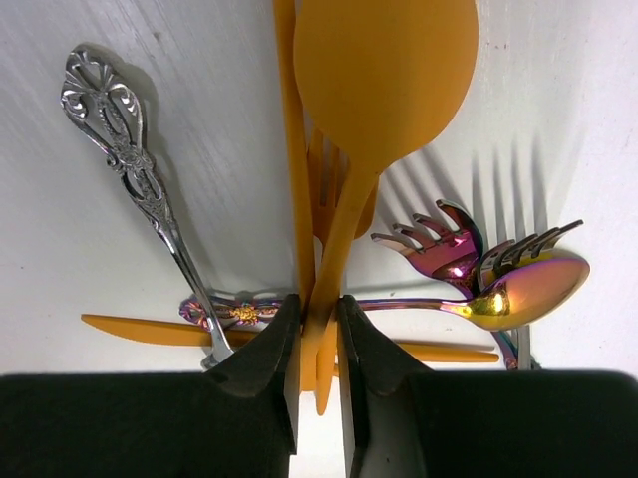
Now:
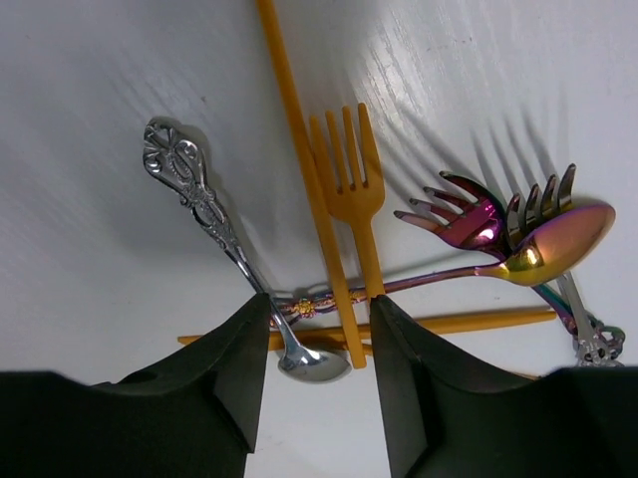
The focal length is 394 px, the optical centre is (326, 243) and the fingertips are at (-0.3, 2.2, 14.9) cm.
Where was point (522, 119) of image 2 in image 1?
[531, 152]
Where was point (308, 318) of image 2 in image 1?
[248, 325]
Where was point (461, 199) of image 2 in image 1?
[442, 226]
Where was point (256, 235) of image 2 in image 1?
[202, 221]
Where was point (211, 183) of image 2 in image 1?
[152, 148]
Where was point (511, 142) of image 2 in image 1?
[512, 176]
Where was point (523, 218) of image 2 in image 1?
[500, 259]
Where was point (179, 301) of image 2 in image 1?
[90, 277]
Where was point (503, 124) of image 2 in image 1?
[510, 155]
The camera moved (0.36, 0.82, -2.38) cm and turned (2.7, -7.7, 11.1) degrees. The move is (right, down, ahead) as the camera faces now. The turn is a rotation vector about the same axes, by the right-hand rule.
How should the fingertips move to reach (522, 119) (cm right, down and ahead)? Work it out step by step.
Match in image 1: (531, 152)
Lens distortion: small
Without the rotation = (531, 152) rotated by (-2.7, 7.7, -11.1) degrees = (578, 119)
Parallax in x = 578 - 522 = 56 px
Pixels from centre = 578 - 326 = 252 px
Depth = (focal length * move right - pixels from centre * move ahead) / parallax = (394 * 0.36 - 252 * (-2.38)) / 56 = (141.84 - (-599.76)) / 56 = 741.6 / 56 = 13.2 cm
Right of the camera = (x - centre x) * depth / focal length = (522 - 326) * 13.2 / 394 = 6.6 cm
Down from the camera = (y - centre y) * depth / focal length = (119 - 243) * 13.2 / 394 = -4.2 cm
From the fingertips = (right, down, depth) - fingertips = (6.6, -4.2, 13.2) - (-0.3, 2.2, 14.9) = (6.9, -6.4, -1.7) cm
If I closed now, would that point be between the fingertips? no
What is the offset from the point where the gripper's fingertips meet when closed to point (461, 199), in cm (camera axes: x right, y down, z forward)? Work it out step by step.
Match in image 1: (442, 226)
Lens distortion: small
Without the rotation = (442, 226) rotated by (-2.7, 7.7, -11.1) degrees = (498, 216)
Parallax in x = 498 - 461 = 37 px
Pixels from centre = 498 - 326 = 172 px
Depth = (focal length * move right - pixels from centre * move ahead) / parallax = (394 * 0.36 - 172 * (-2.38)) / 37 = (141.84 - (-409.36)) / 37 = 551.2 / 37 = 14.9 cm
Right of the camera = (x - centre x) * depth / focal length = (461 - 326) * 14.9 / 394 = 5.1 cm
Down from the camera = (y - centre y) * depth / focal length = (199 - 243) * 14.9 / 394 = -1.7 cm
From the fingertips = (right, down, depth) - fingertips = (5.1, -1.7, 14.9) - (-0.3, 2.2, 14.9) = (5.4, -3.9, 0.0) cm
If I closed now, would that point be between the fingertips? no
